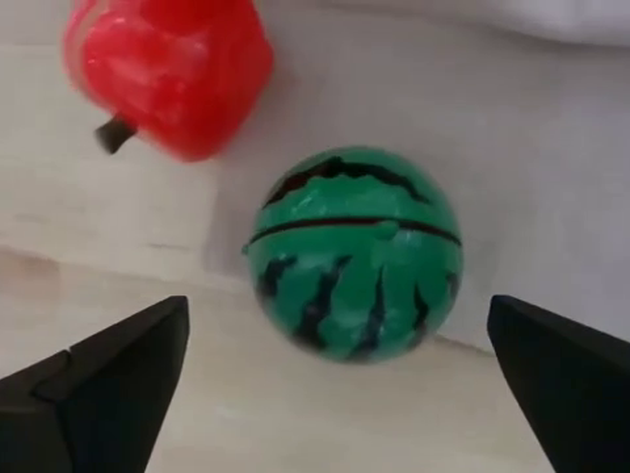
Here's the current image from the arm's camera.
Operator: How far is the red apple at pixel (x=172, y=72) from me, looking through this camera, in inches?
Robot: I'd estimate 4.8 in.
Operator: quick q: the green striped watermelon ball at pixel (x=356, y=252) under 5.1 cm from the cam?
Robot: No
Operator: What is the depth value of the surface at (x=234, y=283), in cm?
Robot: Roughly 17.5 cm from the viewpoint.
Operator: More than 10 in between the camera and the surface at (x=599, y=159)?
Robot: No
